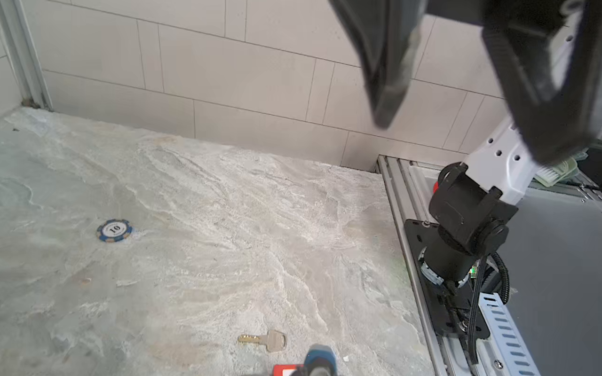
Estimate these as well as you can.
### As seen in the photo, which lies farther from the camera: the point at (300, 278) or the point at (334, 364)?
It would be the point at (300, 278).

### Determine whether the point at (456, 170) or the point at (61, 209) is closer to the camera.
I'd say the point at (456, 170).

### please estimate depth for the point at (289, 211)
Depth: 51.6 cm.

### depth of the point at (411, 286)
I'd estimate 43.3 cm.

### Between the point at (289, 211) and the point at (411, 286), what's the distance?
My estimate is 21.5 cm.

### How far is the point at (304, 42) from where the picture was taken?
Around 60.8 cm.

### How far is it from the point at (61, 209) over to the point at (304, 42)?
roughly 47.0 cm

